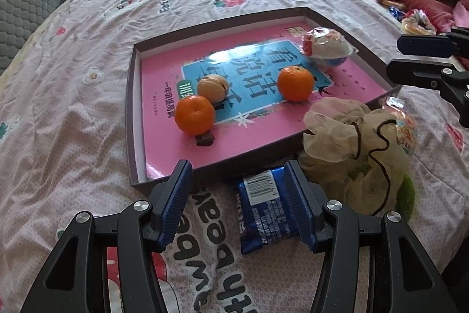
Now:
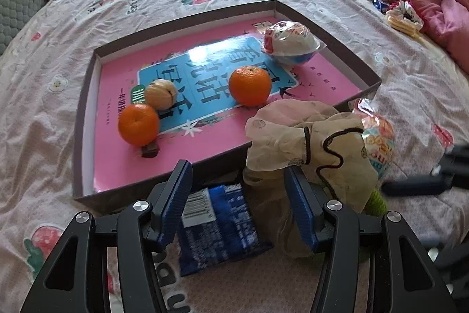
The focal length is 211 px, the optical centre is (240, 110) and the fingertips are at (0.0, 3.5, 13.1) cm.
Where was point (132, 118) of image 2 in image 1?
[191, 108]
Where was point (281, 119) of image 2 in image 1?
[331, 113]
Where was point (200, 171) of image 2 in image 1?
[257, 157]
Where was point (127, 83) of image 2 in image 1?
[171, 78]
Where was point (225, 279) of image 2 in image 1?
[279, 256]
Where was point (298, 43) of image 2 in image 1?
[335, 48]
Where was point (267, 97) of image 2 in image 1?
[309, 94]
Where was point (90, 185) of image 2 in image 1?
[144, 173]
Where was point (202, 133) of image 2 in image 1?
[254, 124]
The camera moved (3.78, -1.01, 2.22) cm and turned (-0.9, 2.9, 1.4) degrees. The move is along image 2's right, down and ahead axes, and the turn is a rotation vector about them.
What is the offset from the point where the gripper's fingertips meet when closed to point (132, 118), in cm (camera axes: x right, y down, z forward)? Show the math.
Match in image 1: (191, 108)
Lens distortion: too large to triangulate
Depth by eye ≈ 16.0 cm
Right of the camera ≈ -9.1 cm
Down from the camera ≈ 0.7 cm
Offset = (right, down, depth) - fingertips = (-9.1, 0.7, 16.0) - (0.0, 3.5, 13.1) = (-9.1, -2.8, 2.9) cm
Between the fingers? no
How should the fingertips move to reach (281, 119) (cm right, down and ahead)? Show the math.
Match in image 1: (331, 113)
Lens distortion: too large to triangulate
Depth by eye ≈ 13.1 cm
Right of the camera = (x - centre x) * depth / focal length = (281 - 240) * 13.1 / 211 = 2.5 cm
Down from the camera = (y - centre y) * depth / focal length = (119 - 110) * 13.1 / 211 = 0.6 cm
Offset = (right, down, depth) - fingertips = (2.5, 0.6, 13.1) - (0.0, 3.5, 13.1) = (2.5, -2.9, 0.0) cm
Between the fingers? no
